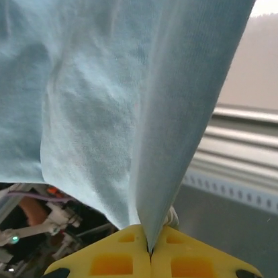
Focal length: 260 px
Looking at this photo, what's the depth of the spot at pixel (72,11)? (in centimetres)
Approximately 14.2 centimetres
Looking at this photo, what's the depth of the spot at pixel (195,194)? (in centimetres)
Approximately 38.9 centimetres
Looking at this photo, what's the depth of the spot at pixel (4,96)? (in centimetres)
Approximately 16.4 centimetres
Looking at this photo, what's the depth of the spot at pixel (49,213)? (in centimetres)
Approximately 135.8 centimetres
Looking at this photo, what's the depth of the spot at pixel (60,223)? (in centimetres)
Approximately 136.2 centimetres
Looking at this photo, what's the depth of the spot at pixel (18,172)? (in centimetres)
Approximately 16.8 centimetres
